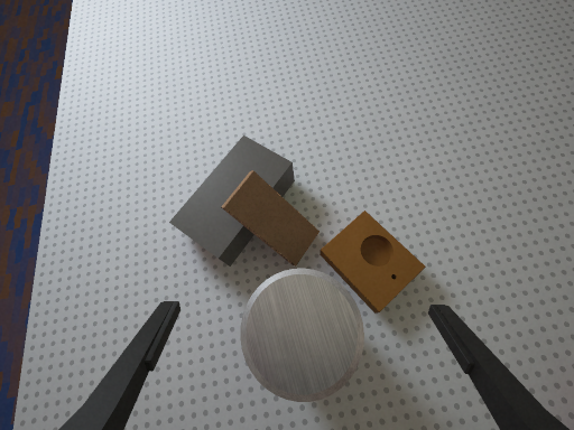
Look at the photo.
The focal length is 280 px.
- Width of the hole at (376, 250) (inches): 1
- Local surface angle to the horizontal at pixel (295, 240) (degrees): 38
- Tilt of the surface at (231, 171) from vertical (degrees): 90
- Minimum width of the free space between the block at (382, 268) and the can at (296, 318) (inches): 1
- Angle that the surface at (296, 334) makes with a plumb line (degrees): 90
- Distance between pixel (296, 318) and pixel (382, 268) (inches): 5
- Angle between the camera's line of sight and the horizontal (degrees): 69
